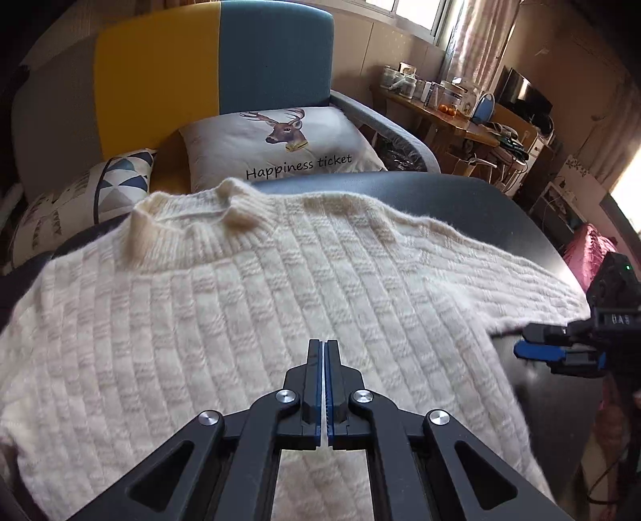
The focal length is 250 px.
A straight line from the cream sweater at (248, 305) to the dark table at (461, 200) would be 0.314 m long.
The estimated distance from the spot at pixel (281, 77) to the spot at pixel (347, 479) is 0.861 m.
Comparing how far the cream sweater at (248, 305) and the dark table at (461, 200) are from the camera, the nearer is the cream sweater.
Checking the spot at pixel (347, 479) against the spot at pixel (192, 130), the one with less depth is the spot at pixel (347, 479).
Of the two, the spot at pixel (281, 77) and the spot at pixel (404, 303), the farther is the spot at pixel (281, 77).
